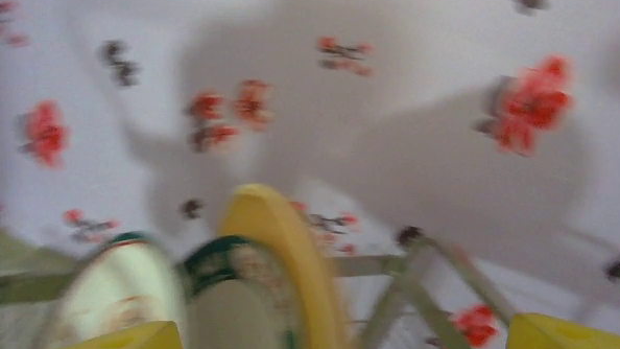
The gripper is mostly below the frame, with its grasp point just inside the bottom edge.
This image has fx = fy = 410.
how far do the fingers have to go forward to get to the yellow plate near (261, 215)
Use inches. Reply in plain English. Approx. 5.7 in.
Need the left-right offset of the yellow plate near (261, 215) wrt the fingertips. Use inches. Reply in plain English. 1.9 in left, approximately.
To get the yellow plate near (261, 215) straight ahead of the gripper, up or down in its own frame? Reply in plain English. The gripper should go down.
